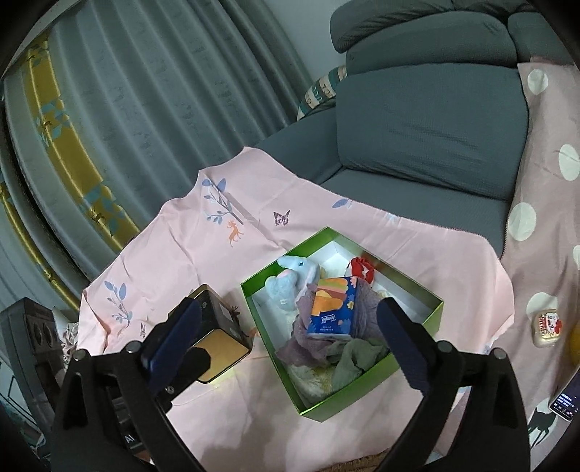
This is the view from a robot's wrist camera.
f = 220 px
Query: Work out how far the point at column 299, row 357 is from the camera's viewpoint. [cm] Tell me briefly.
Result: Approximately 24.2 centimetres.
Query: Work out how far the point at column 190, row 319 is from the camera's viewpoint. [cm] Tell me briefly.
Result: Approximately 9.1 centimetres.
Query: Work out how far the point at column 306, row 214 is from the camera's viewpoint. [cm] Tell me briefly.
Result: Approximately 61.4 centimetres.
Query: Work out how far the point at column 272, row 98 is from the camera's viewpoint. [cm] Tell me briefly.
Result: Approximately 112.1 centimetres.
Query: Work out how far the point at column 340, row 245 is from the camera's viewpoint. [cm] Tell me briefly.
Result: Approximately 41.5 centimetres.
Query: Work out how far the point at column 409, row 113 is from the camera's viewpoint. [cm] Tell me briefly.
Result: Approximately 46.8 centimetres.
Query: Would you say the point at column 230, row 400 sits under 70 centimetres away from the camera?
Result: yes
